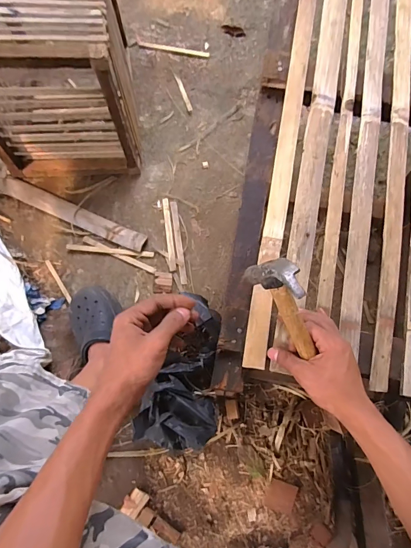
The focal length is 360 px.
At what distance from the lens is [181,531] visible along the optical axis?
691mm

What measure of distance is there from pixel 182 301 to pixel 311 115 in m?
0.36

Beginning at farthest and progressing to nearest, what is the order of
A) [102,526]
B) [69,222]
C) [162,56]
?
[162,56] > [69,222] > [102,526]

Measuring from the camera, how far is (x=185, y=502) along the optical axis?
71.7 centimetres

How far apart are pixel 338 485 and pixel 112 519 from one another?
55.1 cm

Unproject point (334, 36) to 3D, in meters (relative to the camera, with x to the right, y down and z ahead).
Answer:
(0.211, -0.368, 0.627)

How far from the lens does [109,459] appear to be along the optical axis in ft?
2.41

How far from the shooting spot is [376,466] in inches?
13.37

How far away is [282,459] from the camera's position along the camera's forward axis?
71.4cm

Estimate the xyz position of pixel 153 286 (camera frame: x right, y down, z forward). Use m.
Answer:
(-0.117, 0.040, 0.863)

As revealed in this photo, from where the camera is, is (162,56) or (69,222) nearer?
(69,222)

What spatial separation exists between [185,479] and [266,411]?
23.4 centimetres

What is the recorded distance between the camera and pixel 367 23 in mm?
634

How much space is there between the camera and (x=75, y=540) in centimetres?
28.3

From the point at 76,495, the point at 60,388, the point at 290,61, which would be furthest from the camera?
the point at 290,61

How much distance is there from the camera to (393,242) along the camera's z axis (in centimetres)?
49.4

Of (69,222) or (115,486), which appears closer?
(115,486)

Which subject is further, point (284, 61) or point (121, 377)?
point (284, 61)

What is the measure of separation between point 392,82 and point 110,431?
0.65 meters

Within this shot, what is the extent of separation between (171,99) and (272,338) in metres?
0.82

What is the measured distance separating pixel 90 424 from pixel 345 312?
0.34 m

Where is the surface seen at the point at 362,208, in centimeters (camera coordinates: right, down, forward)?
(22.8, -8.9, 51.8)

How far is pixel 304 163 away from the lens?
0.55 metres
